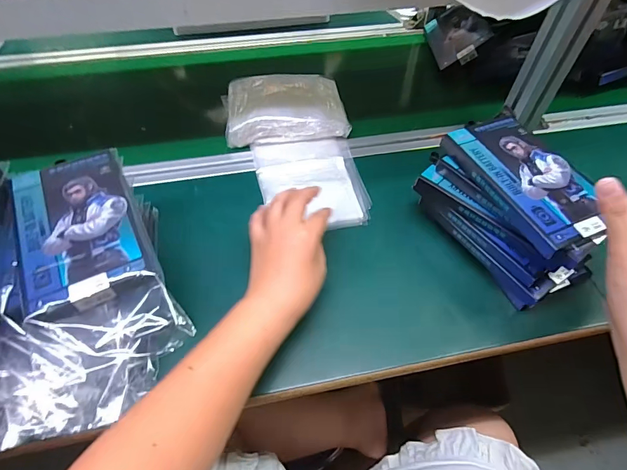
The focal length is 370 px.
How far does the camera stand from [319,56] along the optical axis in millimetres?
873

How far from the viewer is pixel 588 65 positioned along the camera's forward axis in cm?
60.5

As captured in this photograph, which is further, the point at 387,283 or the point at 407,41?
the point at 407,41

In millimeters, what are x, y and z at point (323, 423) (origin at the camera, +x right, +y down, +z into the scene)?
(15, 296, 580)

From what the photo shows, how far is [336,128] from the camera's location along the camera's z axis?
1.753ft

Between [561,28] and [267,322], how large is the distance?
1.590 feet

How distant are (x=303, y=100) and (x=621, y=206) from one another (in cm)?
38.9

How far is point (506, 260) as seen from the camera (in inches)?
15.07

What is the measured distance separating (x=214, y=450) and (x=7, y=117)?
1.937 feet

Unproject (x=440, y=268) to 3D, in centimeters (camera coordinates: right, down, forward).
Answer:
(15.5, 4.1, 45.2)

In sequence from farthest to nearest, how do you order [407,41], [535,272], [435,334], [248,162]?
1. [407,41]
2. [248,162]
3. [435,334]
4. [535,272]

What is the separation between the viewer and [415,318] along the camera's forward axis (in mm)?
460

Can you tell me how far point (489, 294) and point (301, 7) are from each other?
742 millimetres

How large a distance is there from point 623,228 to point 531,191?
79 mm

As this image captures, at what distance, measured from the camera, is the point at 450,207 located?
1.358 feet

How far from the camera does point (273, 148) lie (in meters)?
0.54

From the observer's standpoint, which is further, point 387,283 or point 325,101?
point 325,101

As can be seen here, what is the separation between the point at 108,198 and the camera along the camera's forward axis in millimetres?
347

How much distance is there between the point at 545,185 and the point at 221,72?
0.75m

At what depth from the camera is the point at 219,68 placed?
2.833ft

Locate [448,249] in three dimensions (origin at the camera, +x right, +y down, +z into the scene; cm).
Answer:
(16.4, 1.8, 44.7)

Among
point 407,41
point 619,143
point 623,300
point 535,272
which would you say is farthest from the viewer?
point 407,41

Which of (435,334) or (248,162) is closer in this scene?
(435,334)
